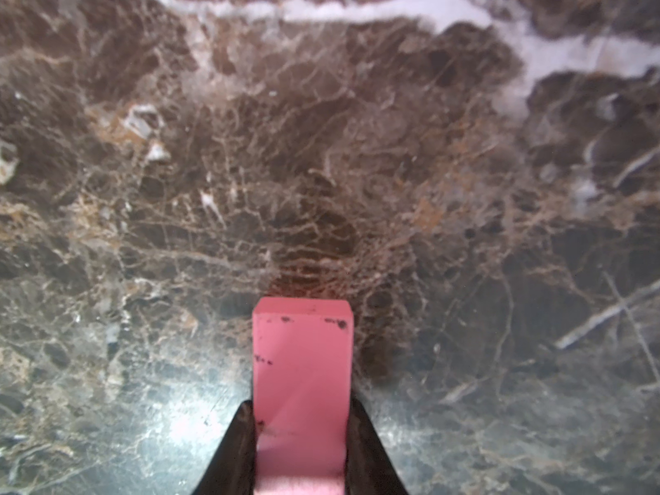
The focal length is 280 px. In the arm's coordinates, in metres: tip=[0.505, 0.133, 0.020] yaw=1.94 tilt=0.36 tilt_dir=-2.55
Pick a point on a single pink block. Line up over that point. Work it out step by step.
Single pink block: pixel (302, 364)
Going straight down, the gripper lands at: (298, 412)
Offset right in the image ≈ 0.002 m
Offset up in the image ≈ 0.023 m
Image right, in the arm's axes = (cos(yaw), sin(yaw)) = (cos(1.94), sin(1.94)) = (-0.361, 0.933)
Image up, in the arm's axes = (-sin(yaw), cos(yaw)) = (-0.933, -0.361)
Move = offset right × image right + offset up × image up = 0.002 × (-0.361, 0.933) + 0.023 × (-0.933, -0.361) = (-0.022, -0.006) m
New position = tip + move = (0.505, 0.133) + (-0.022, -0.006) = (0.483, 0.127) m
Length of the move = √((-0.022)² + (-0.006)²) = 0.023 m
Lined up before the move (within 0.02 m)? 0.023 ≥ 0.02, so no
